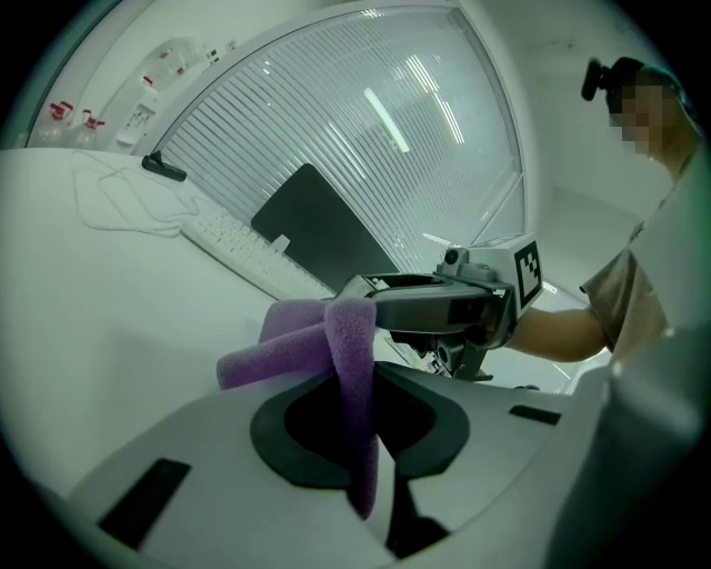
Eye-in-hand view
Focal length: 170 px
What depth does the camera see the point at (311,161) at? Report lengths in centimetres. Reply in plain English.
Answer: Maybe 43.1 cm.
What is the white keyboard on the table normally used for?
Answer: Typing on a computer
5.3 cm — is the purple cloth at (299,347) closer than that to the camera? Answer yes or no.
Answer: No
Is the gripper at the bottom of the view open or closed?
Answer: Closed, on the purple cloth
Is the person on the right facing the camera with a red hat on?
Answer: No, there is no red hat on the person.
